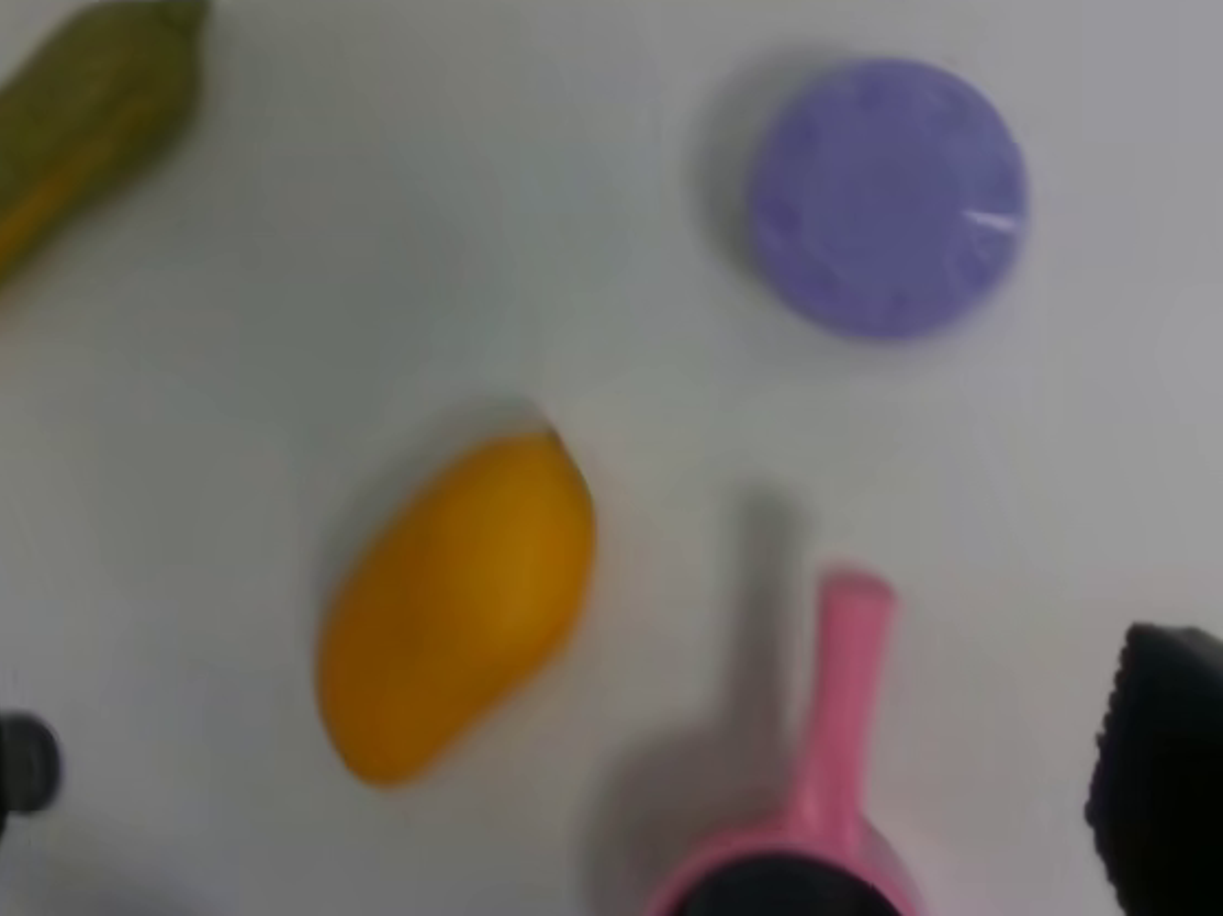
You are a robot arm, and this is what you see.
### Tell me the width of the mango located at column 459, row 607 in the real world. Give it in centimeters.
6.6 centimeters

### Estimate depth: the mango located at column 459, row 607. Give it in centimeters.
39.5 centimeters

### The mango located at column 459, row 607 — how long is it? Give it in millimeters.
115 millimeters

